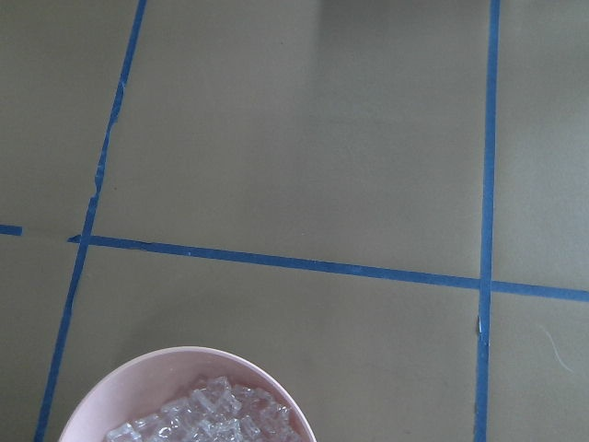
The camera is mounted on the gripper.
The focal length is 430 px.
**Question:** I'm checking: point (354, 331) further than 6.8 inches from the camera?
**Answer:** yes

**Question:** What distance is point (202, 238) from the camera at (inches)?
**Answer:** 17

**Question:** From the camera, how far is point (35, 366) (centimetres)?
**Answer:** 42

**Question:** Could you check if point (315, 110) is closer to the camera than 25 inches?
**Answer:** yes

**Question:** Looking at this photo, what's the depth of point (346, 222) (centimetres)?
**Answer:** 42

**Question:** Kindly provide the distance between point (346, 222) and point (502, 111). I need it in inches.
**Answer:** 8

